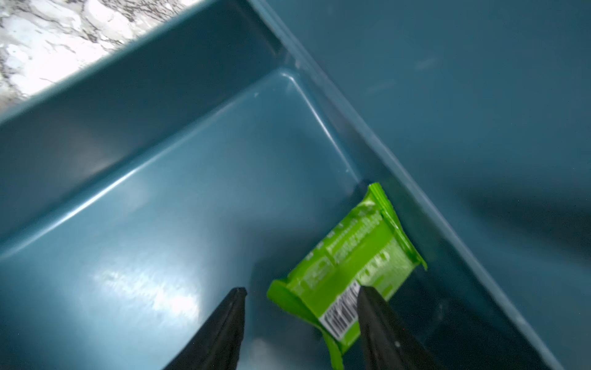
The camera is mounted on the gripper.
Work out how far the gripper fingertips are from the green cookie packet located at (348, 266). Answer in metres. Number only. 0.031
To line the hand up with the drawer located at (178, 198), how far left or right, and how far up or down? Answer in metres. left 0.070, up 0.027
Along the gripper's forward direction, how far do the fingertips have left to the drawer located at (178, 198)? Answer in metres. Number only. 0.042
